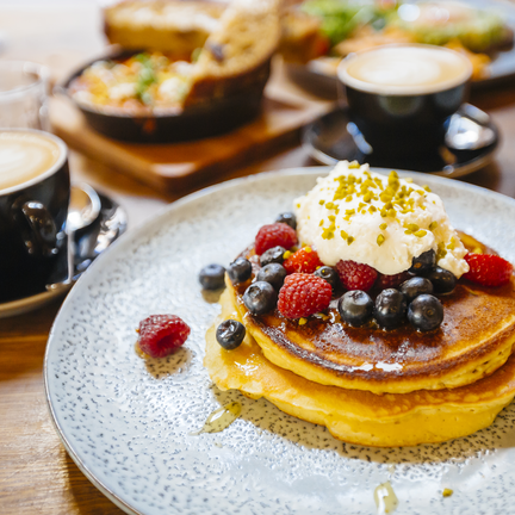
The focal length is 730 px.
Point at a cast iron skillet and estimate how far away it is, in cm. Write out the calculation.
Position in the image: (181, 121)
Opposite edges: (55, 92), (260, 109)
Span in the image = sqrt((260 - 55)^2 + (109 - 92)^2) = 206 px
True span: about 15.1 cm
Distance = focal length * true span / span in the image = 730 * 15.1 / 206 = 53.5 cm
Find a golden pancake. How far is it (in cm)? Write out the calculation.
Position in the image: (366, 405)
Opposite edges: (209, 372), (495, 415)
Span in the image = sqrt((495 - 209)^2 + (415 - 372)^2) = 289 px
True span: about 12.7 cm
Distance = focal length * true span / span in the image = 730 * 12.7 / 289 = 32.1 cm
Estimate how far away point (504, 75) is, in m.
0.609
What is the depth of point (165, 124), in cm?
52.6
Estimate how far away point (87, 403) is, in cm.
32.1
